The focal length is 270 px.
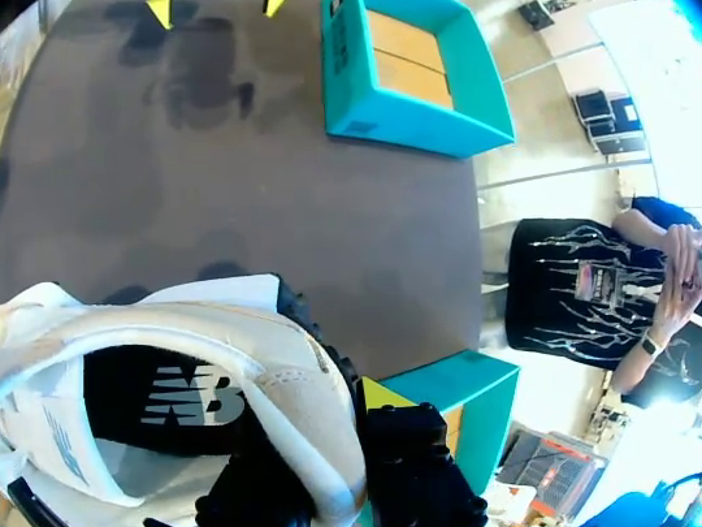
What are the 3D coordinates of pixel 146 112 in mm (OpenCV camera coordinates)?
(-289, -223, 265)

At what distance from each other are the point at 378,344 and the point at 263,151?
34.6 cm

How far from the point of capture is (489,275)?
693 mm

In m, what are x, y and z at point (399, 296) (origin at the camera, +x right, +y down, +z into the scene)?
(0.081, 0.054, 0.450)

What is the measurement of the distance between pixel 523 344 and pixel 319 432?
735 millimetres

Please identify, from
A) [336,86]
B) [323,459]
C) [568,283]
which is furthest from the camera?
[568,283]

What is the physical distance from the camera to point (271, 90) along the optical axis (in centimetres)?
34.6

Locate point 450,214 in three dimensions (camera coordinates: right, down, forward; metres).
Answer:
(0.191, -0.097, 0.499)

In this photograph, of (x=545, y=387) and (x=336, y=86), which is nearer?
(x=336, y=86)

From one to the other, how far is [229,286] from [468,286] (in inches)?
19.96

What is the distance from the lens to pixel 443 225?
491 mm

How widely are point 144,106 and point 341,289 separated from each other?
416 mm

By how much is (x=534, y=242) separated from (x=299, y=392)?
70.4cm

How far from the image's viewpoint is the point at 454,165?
0.505 metres

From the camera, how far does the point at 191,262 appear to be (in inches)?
12.23

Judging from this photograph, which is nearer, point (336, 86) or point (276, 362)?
point (276, 362)

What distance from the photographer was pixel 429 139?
16.45 inches

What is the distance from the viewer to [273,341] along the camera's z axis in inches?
3.14

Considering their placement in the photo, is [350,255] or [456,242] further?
[456,242]

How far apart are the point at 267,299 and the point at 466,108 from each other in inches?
21.99

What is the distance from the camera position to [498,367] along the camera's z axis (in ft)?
1.388

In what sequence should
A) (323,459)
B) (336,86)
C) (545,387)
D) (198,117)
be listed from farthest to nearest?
(545,387), (336,86), (198,117), (323,459)

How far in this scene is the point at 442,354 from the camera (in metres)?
0.501
